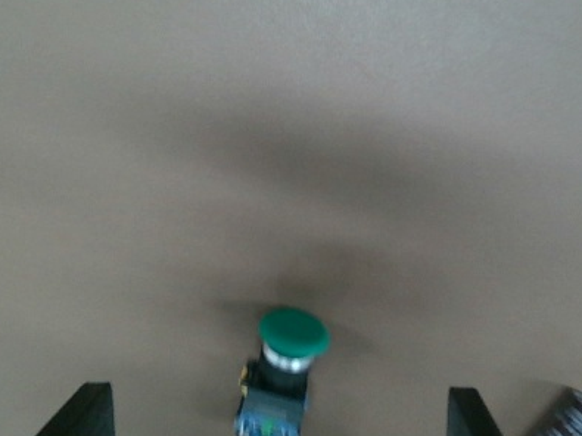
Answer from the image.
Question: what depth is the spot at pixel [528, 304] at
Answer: Approx. 311 mm

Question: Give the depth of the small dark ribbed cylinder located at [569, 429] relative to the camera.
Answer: Approx. 307 mm

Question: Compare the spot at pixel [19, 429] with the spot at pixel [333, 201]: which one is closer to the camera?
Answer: The spot at pixel [333, 201]

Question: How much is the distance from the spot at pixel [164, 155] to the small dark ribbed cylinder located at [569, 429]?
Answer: Approx. 266 mm

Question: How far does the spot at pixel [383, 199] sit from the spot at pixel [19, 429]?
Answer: Approx. 269 mm

